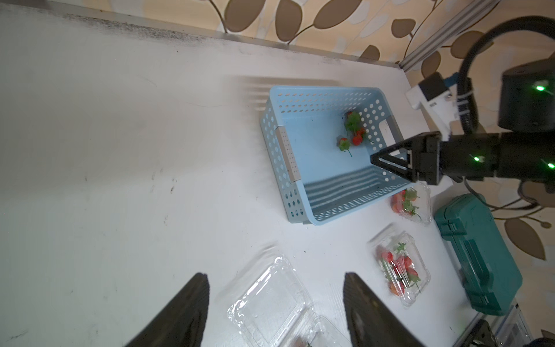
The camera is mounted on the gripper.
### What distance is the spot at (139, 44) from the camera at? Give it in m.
about 0.32 meters

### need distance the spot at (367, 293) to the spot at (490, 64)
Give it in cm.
about 84 centimeters

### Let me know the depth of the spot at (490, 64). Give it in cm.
about 57 centimeters

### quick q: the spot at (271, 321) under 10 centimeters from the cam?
no

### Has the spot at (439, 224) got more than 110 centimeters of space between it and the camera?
no

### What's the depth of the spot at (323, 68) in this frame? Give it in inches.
about 20 inches

